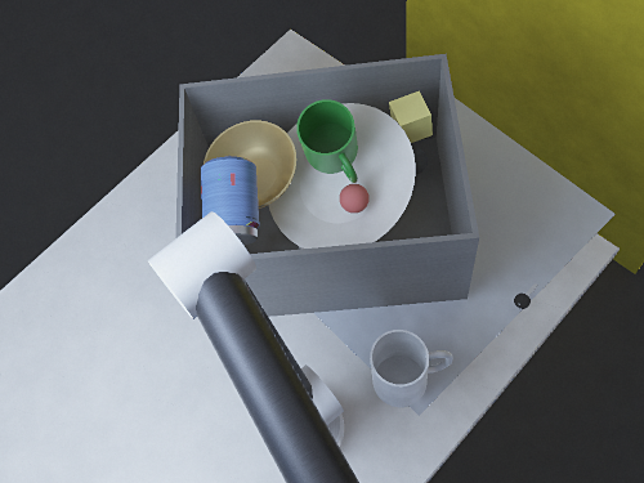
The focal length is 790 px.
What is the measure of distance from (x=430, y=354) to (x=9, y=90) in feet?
6.081

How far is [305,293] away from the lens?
1163mm

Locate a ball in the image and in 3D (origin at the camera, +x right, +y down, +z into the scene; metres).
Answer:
(353, 198), at (0.045, -0.060, 1.118)

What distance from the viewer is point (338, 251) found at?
1.039 m

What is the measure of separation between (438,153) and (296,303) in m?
0.363

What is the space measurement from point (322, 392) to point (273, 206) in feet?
1.000

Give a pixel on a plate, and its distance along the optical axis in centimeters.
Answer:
(320, 192), 118.6 centimeters

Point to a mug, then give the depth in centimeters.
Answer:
(403, 366), 118.7 centimeters

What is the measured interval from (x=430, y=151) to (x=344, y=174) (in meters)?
0.226

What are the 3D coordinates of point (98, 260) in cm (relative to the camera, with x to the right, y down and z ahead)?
(-37.3, 3.2, 131.2)

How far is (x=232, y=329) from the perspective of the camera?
2.611 ft

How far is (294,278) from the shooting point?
111.2cm

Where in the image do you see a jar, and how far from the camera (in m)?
(232,195), 1.070 m

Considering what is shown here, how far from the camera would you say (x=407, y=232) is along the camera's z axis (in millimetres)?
1279

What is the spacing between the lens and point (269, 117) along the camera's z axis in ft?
4.135

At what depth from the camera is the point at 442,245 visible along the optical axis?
1.042 metres

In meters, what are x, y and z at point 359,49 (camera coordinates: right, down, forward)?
(0.115, -0.580, 2.367)

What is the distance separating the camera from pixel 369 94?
1.222m
